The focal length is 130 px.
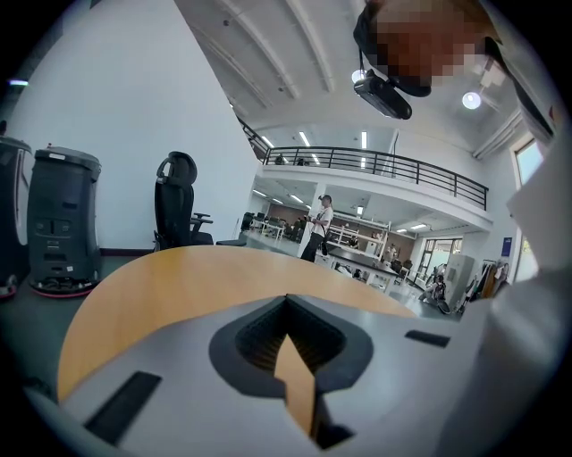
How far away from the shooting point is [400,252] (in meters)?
5.319

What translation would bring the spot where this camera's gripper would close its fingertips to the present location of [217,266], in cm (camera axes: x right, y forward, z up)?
(-26.3, 33.3, -8.3)

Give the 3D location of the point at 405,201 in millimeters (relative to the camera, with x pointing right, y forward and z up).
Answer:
(3361, 3105, 793)

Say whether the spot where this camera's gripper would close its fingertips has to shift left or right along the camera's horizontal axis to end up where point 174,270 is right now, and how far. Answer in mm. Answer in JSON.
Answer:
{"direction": "left", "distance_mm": 335}

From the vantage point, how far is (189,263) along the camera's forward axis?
1.258ft

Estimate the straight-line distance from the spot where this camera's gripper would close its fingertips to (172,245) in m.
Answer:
0.814

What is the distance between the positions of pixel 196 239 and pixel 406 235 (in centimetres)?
780.1

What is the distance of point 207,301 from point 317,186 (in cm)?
423.1

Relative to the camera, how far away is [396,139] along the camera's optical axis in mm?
3585

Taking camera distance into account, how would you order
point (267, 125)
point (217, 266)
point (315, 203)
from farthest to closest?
point (267, 125) → point (315, 203) → point (217, 266)

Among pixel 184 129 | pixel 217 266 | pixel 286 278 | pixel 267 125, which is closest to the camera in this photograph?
pixel 217 266

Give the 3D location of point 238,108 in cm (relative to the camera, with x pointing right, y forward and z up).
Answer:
(-229.5, 471.4, 553.4)

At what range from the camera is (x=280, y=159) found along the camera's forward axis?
490.2cm

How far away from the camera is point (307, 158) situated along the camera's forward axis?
4637 millimetres

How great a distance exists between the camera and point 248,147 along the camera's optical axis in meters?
2.471

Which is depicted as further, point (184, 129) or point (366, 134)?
point (366, 134)

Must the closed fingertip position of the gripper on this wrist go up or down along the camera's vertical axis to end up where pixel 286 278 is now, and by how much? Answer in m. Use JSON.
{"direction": "down", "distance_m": 0.156}

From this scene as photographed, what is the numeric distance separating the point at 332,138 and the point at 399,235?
5.543m

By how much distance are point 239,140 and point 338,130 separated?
456.2 cm

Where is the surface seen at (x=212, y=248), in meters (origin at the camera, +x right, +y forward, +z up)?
(-0.366, 0.593, -0.096)

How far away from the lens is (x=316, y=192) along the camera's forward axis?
13.433ft

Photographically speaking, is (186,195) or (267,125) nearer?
(186,195)

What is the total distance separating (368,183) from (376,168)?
3.208 feet

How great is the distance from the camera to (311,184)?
4.493 metres

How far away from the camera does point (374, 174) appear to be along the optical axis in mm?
3255

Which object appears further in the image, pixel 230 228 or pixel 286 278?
pixel 230 228

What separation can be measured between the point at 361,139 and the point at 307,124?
2.387m
